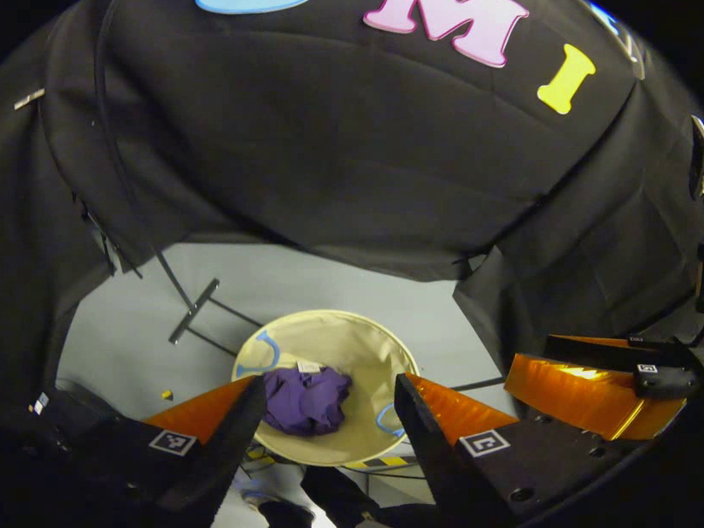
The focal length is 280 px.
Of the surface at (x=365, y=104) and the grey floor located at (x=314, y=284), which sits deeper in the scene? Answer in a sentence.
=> Of the two, the surface at (x=365, y=104) and the grey floor located at (x=314, y=284), the farther is the grey floor located at (x=314, y=284).
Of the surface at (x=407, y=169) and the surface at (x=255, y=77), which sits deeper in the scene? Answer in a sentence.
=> Of the two, the surface at (x=407, y=169) and the surface at (x=255, y=77), the farther is the surface at (x=407, y=169).
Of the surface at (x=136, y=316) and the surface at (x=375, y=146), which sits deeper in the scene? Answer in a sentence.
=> Of the two, the surface at (x=136, y=316) and the surface at (x=375, y=146), the farther is the surface at (x=136, y=316).
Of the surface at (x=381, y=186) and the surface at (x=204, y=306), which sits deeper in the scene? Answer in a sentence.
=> Of the two, the surface at (x=381, y=186) and the surface at (x=204, y=306), the farther is the surface at (x=204, y=306).
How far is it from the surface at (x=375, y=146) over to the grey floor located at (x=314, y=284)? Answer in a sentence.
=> The surface at (x=375, y=146) and the grey floor located at (x=314, y=284) sit about 590 mm from each other.
